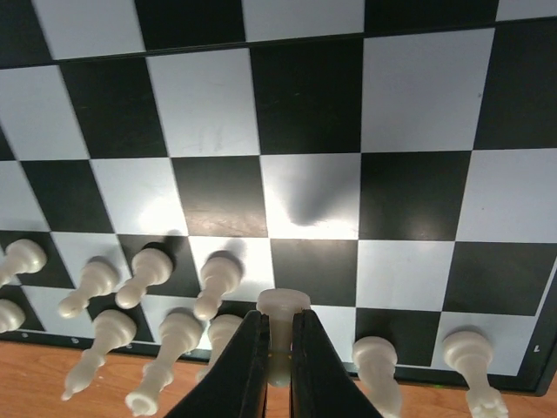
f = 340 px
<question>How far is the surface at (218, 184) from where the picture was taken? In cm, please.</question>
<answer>Roughly 11.7 centimeters.</answer>
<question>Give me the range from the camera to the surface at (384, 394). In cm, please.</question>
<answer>Roughly 11.9 centimeters.</answer>
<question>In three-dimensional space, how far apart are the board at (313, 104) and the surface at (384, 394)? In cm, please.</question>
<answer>Roughly 10.1 centimeters.</answer>
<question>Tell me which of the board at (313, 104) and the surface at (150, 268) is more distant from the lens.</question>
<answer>The surface at (150, 268).</answer>
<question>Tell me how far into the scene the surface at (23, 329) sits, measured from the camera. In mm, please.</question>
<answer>Roughly 180 millimeters.</answer>
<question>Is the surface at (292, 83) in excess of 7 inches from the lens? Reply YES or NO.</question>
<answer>NO.</answer>
